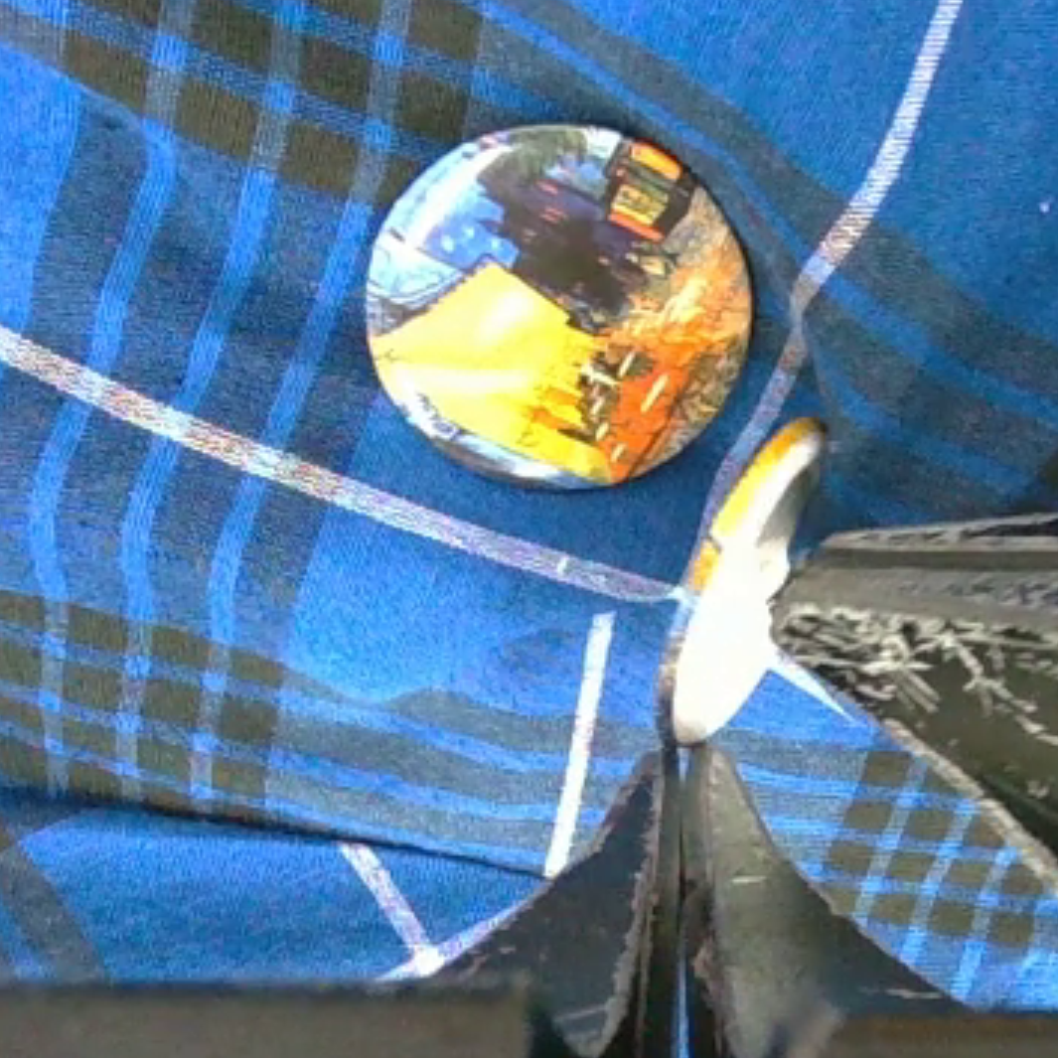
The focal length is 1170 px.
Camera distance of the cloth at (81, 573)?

The depth is 14.2 centimeters.

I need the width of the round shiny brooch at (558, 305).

It's about 4.4 centimeters across.

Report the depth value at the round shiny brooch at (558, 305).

Depth: 13.1 centimeters.

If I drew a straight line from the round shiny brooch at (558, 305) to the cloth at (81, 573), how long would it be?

My estimate is 6.8 centimeters.

